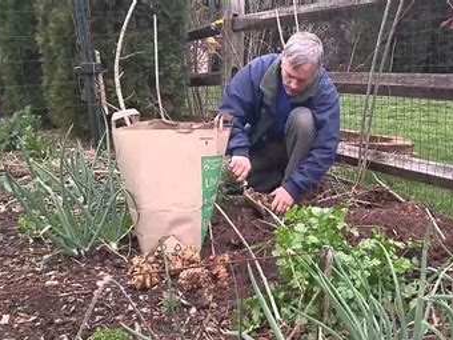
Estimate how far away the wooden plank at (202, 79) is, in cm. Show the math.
Edge pixels: (188, 80), (221, 78)
True span: about 29.0 cm
Span in pixels = sqrt((221 - 188)^2 + (80 - 78)^2) = 33 px
Focal length: about 590 px
Depth = focal length * true span / span in pixels = 590 * 29.0 / 33 = 518.5 cm
